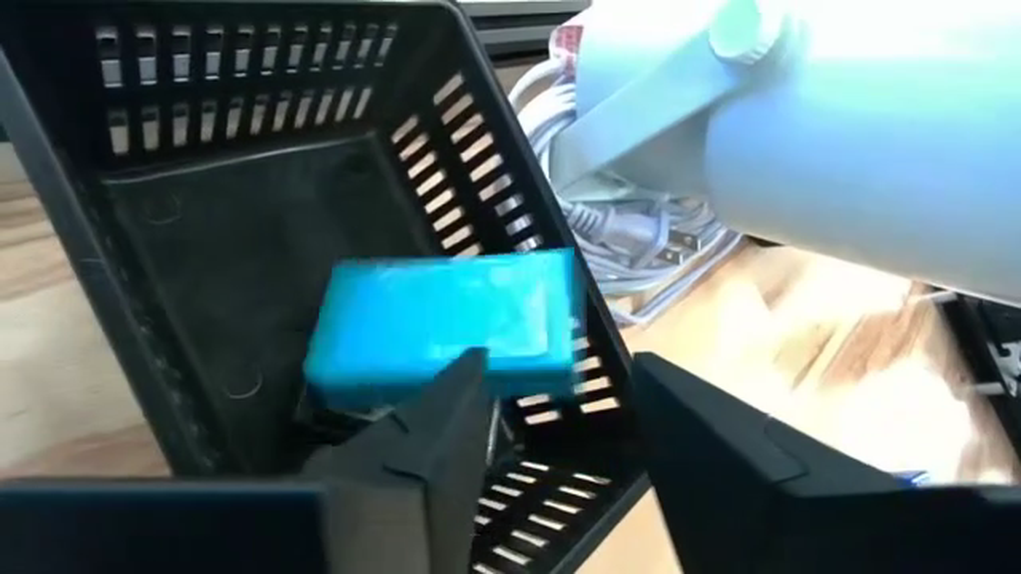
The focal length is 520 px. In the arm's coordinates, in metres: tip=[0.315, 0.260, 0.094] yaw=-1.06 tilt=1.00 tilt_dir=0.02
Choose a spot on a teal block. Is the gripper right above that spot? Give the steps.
Teal block: pixel (437, 318)
Going straight down, the gripper lands at: (528, 394)
Error right in the image: about -0.017 m
Error up in the image: about 0.021 m
Image right, in the arm's axes = (cos(yaw), sin(yaw)) = (cos(-1.06), sin(-1.06)) = (0.489, -0.872)
Image up, in the arm's axes = (-sin(yaw), cos(yaw)) = (0.872, 0.489)
Move = error right * image right + error up * image up = -0.017 * (0.489, -0.872) + 0.021 * (0.872, 0.489) = (0.010, 0.025) m
New position = tip + move = (0.315, 0.260) + (0.010, 0.025) = (0.325, 0.285) m
Length of the move = sqrt(0.010^2 + 0.025^2) = 0.027 m
Lined up (within 0.02 m)? 0.027 >= 0.02, so no
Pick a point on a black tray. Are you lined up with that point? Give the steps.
Black tray: pixel (192, 239)
Going straight down, the gripper lands at: (528, 394)
Error right in the image: about -0.073 m
Error up in the image: about 0.043 m
Image right, in the arm's axes = (cos(yaw), sin(yaw)) = (cos(-1.06), sin(-1.06)) = (0.489, -0.872)
Image up, in the arm's axes = (-sin(yaw), cos(yaw)) = (0.872, 0.489)
Move = error right * image right + error up * image up = -0.073 * (0.489, -0.872) + 0.043 * (0.872, 0.489) = (0.002, 0.085) m
New position = tip + move = (0.315, 0.260) + (0.002, 0.085) = (0.317, 0.345) m
Length of the move = sqrt(0.002^2 + 0.085^2) = 0.085 m
Lined up (within 0.02 m)? 0.085 >= 0.02, so no
